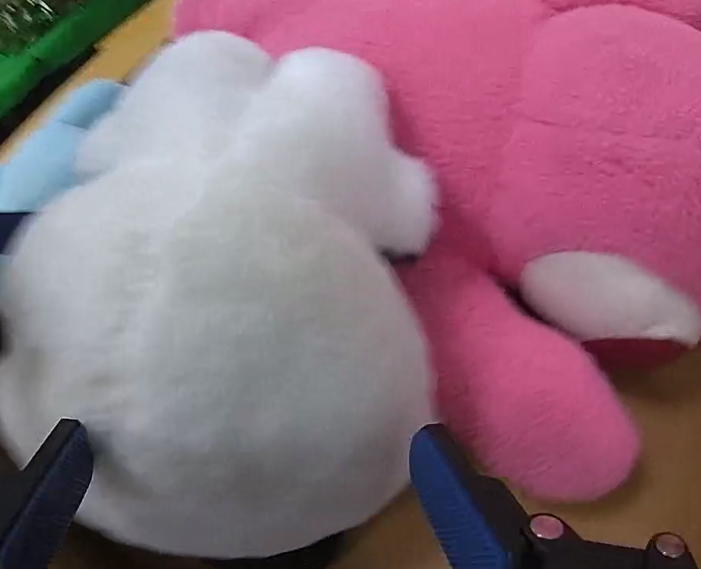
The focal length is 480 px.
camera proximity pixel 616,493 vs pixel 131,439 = pixel 131,439
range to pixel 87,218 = 12.3 cm
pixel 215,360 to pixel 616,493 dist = 18.5 cm
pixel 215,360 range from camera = 12.5 cm
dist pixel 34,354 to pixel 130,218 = 5.3 cm
